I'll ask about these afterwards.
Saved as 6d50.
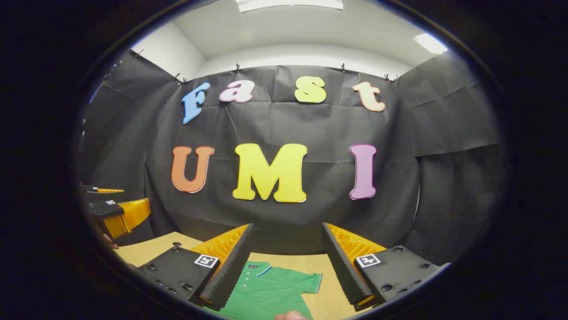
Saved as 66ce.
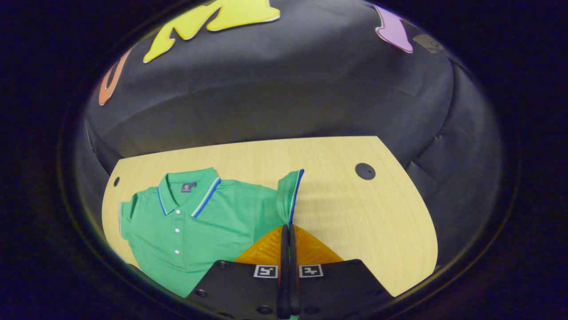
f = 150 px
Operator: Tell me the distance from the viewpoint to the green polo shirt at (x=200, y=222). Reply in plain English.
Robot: I'd say 20.2 centimetres.
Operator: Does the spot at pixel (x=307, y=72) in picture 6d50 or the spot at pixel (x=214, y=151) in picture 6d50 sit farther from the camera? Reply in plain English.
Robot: I'd go with the spot at pixel (x=307, y=72) in picture 6d50.
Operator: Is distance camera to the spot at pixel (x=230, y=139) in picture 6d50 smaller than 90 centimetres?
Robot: Yes.
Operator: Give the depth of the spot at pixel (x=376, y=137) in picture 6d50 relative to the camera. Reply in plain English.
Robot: That's 65.5 centimetres.
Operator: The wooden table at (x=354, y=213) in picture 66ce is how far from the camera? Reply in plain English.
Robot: I'd estimate 22.8 centimetres.
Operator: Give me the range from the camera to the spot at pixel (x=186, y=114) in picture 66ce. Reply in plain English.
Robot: Roughly 27.2 centimetres from the viewpoint.
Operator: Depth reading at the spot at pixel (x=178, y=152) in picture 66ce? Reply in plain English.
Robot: 35.0 centimetres or so.
